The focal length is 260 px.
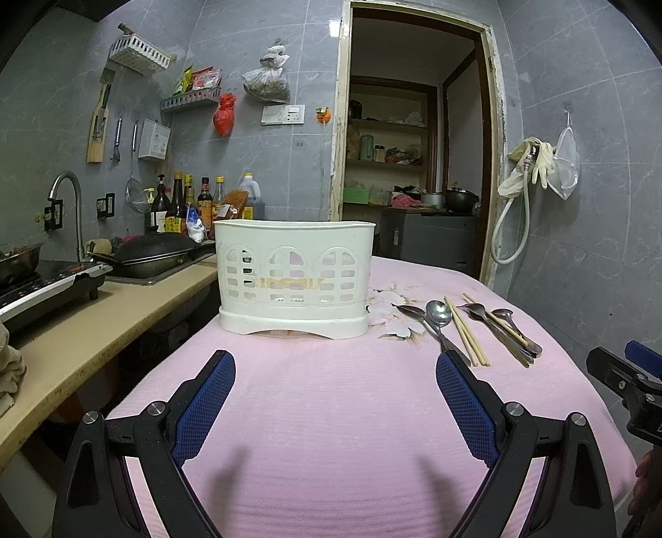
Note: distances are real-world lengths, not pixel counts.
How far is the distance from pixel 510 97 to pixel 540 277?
2.740 feet

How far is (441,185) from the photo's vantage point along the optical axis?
2029 millimetres

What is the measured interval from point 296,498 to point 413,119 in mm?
2524

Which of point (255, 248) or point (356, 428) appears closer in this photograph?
point (356, 428)

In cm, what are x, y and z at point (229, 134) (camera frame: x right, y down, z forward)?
(-41.9, -56.2, 93.3)

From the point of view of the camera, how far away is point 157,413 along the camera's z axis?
61mm

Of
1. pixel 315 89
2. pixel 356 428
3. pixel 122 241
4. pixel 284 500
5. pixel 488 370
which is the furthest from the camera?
pixel 315 89

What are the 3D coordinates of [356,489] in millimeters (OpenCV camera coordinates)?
(14, 124, 109)

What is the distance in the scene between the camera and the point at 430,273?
0.587 m

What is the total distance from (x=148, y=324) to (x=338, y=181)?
2.826ft

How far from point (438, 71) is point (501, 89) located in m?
1.303

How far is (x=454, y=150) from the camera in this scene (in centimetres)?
174.0

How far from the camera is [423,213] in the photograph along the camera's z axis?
1352 millimetres

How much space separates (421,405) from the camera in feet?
0.600

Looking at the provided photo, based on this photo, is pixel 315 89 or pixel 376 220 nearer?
pixel 315 89

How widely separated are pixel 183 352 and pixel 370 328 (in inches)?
8.78

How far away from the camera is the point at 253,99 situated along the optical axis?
0.893m

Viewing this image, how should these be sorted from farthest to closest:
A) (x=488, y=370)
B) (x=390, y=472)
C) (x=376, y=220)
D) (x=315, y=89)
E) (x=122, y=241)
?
1. (x=376, y=220)
2. (x=315, y=89)
3. (x=122, y=241)
4. (x=488, y=370)
5. (x=390, y=472)

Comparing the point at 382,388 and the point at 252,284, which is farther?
the point at 252,284

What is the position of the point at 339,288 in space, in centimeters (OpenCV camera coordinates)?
(1.0, 2.1, 28.5)

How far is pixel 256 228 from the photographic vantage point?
26.3 centimetres

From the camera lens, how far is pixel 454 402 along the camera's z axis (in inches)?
3.36

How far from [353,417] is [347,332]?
128 mm
